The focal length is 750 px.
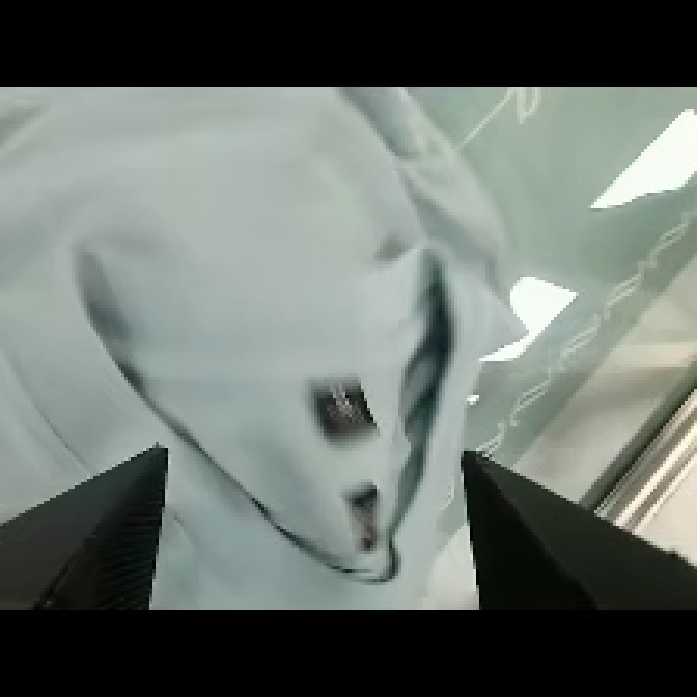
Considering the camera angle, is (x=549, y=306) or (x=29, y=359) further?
(x=549, y=306)

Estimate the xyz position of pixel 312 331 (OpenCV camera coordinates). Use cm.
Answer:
(-0.5, -1.2, 31.0)

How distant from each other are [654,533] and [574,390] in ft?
0.34

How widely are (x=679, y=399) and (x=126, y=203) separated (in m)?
0.30

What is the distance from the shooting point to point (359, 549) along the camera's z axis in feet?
1.12

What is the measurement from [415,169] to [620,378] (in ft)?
0.51

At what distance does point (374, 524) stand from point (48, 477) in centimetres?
14.4

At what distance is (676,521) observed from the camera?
1.337ft

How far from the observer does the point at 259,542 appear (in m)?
0.32

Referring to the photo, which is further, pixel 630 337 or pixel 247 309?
pixel 630 337

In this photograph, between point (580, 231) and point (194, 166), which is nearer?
point (194, 166)

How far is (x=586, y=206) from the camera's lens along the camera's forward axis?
1.149 ft

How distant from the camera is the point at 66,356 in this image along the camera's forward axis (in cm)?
27.6

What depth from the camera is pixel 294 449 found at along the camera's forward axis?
31.6 centimetres

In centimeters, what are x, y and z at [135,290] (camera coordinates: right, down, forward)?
(-7.1, -2.6, 28.1)

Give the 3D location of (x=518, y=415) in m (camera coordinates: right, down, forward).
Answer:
(0.093, 0.026, 0.358)

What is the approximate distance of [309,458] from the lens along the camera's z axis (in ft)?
1.05

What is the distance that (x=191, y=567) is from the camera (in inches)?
12.22

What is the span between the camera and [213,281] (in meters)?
0.29

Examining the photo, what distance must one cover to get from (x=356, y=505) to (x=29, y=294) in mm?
163

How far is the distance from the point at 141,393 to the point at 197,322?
3.5 centimetres
